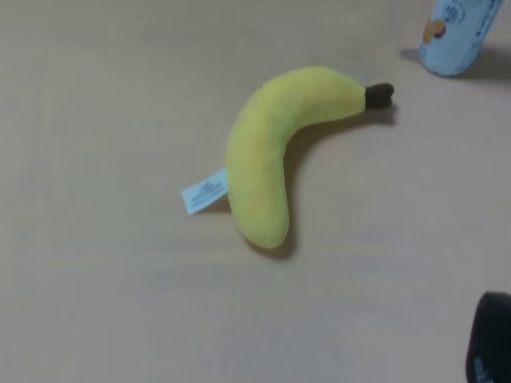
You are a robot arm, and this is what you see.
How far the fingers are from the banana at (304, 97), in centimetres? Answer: 36.2 cm.
